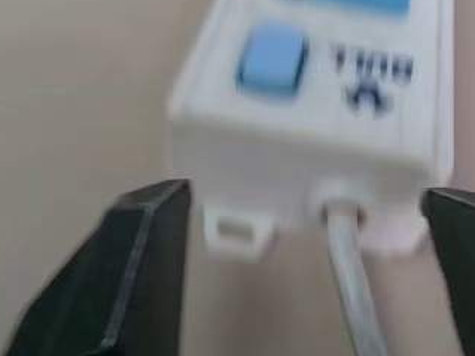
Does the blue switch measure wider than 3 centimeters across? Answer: no
